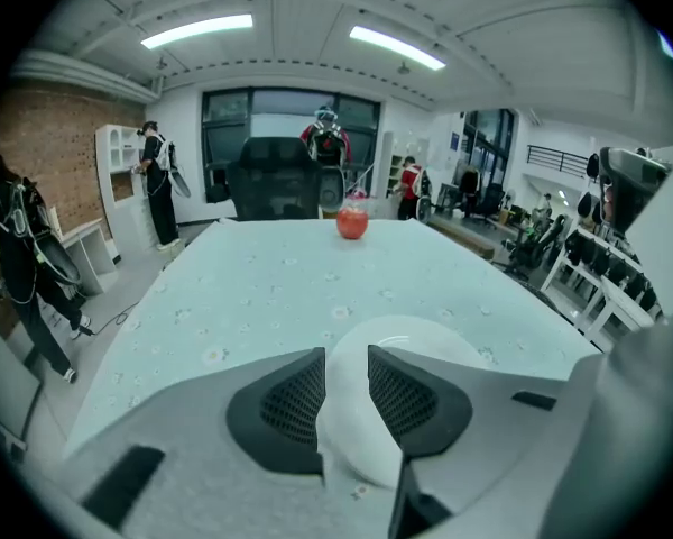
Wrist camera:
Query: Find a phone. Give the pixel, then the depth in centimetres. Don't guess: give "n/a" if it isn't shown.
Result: n/a
Query: Not the pixel distance, the real one: how far is the spot at column 458, row 276 from the spot at column 316, row 247?
Result: 30.5 centimeters
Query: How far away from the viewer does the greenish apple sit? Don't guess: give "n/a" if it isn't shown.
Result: n/a
Query: Locate an apple with one point. Don't guess: give "n/a" if it isn't shown.
Result: column 350, row 221
